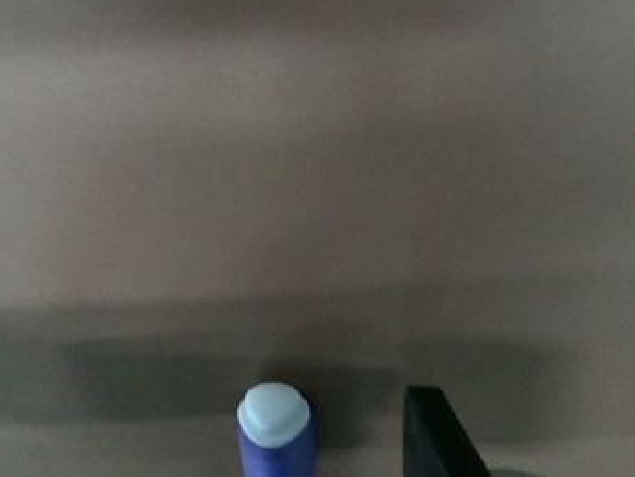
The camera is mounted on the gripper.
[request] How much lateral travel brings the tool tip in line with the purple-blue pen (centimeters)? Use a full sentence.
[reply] The side-to-side move that centers the gripper on the purple-blue pen is 1.8 centimetres right.
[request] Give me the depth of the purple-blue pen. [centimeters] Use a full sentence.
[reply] Along the camera's viewing axis, the purple-blue pen is 14.4 centimetres out.
